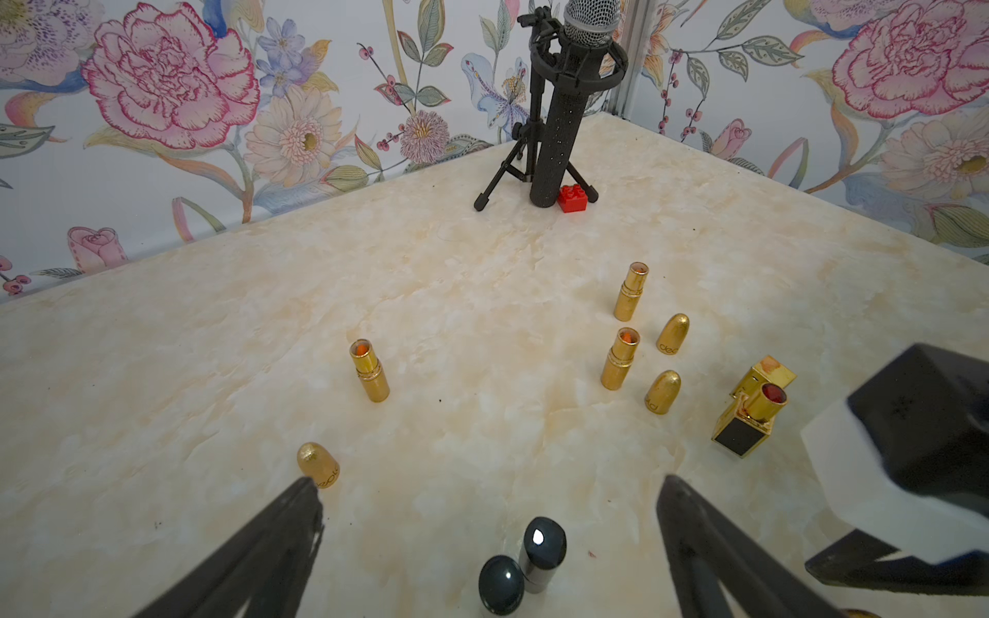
Counting only the direction the gripper points, the gold tube at (362, 353) is ahead of the jaw tips by one hundred fifty-three millimetres.
With respect to the gripper tips, the lateral displacement of the gold tube at (362, 353) is ninety-five millimetres left.
